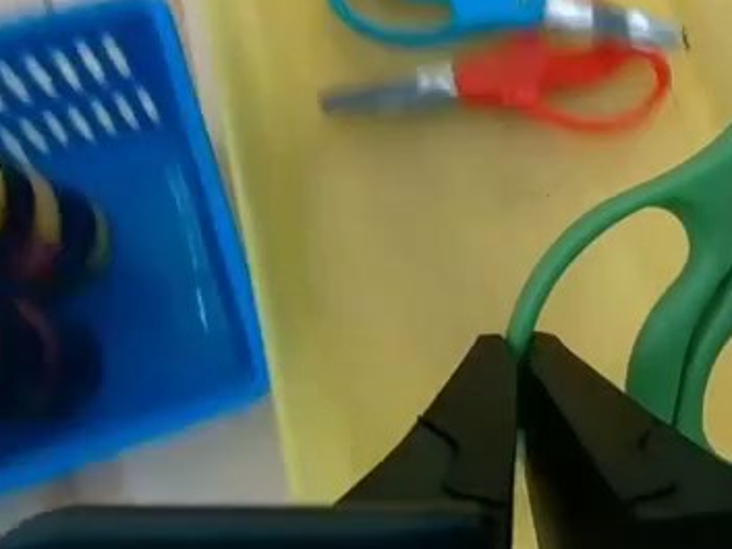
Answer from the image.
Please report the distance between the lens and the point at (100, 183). The camera depth at the point at (100, 183) is 23.2 centimeters.
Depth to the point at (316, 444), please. The estimated depth of the point at (316, 444) from the camera is 21.6 centimeters.
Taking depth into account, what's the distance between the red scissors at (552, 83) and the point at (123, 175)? distance from the red scissors at (552, 83) to the point at (123, 175) is roughly 14.9 centimeters
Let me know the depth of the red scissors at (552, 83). From the lens, the red scissors at (552, 83) are about 22.9 centimeters away.
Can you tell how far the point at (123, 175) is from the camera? The point at (123, 175) lies at roughly 23.3 centimeters from the camera.
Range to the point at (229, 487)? In camera coordinates, the point at (229, 487) has a depth of 21.4 centimeters.
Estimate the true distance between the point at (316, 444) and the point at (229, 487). The point at (229, 487) lies at a distance from the point at (316, 444) of about 2.9 centimeters.
